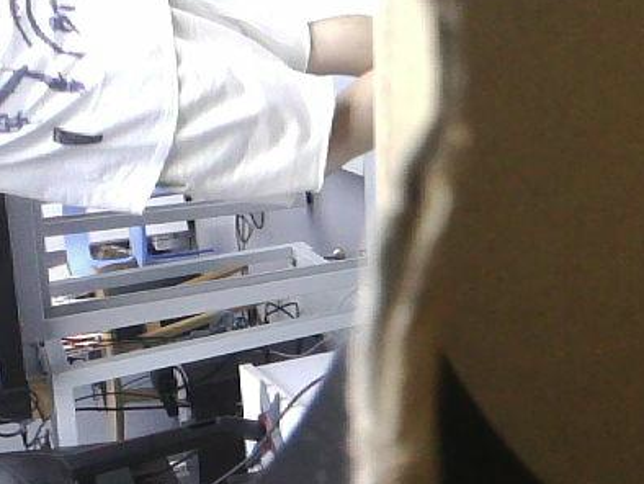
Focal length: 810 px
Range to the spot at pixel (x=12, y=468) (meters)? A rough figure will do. Approximately 2.23m.
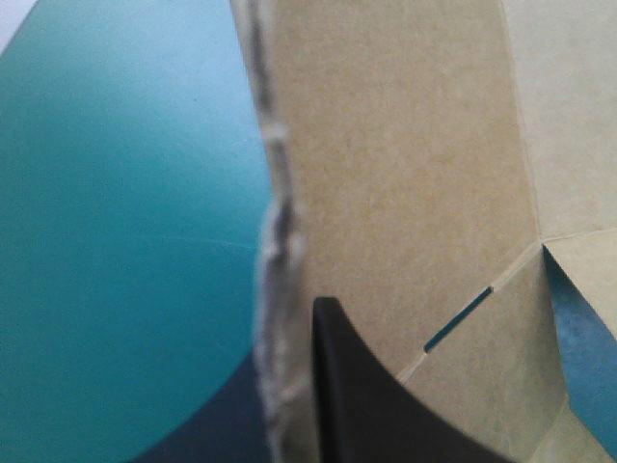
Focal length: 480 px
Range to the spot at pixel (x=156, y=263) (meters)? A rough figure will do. Approximately 0.37m.
